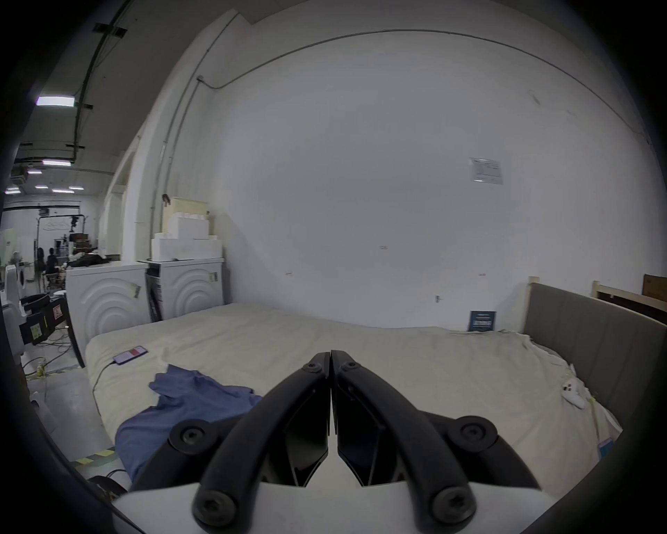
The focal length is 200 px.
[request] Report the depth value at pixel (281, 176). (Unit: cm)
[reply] 131.6 cm.
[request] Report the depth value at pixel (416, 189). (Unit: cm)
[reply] 103.0 cm.
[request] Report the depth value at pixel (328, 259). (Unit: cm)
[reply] 123.9 cm.
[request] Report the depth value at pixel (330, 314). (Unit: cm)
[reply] 125.5 cm.
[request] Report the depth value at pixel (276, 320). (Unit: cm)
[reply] 111.3 cm.
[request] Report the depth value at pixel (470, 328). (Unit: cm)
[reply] 95.8 cm.
